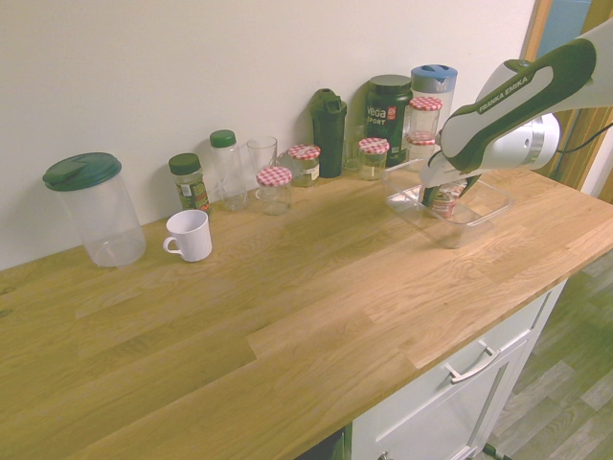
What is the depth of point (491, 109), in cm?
51.4
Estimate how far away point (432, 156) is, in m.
0.711
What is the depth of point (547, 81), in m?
0.437
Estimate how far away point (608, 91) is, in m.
0.405
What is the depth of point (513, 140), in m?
0.560
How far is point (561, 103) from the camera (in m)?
0.439
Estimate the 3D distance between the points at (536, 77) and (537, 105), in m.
0.033
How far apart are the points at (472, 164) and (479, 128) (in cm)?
5.8
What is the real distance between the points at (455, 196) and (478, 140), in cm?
36.5
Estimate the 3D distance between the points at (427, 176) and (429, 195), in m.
0.101
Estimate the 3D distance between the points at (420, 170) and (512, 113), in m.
0.282
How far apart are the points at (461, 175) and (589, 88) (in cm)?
37.0
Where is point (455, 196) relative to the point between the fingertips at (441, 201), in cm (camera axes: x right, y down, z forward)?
3.5, -1.2, 0.5
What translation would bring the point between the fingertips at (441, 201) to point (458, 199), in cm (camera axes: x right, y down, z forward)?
3.9, -0.4, -0.2
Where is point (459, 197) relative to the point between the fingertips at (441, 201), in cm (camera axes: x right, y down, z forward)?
4.0, -0.8, -0.7
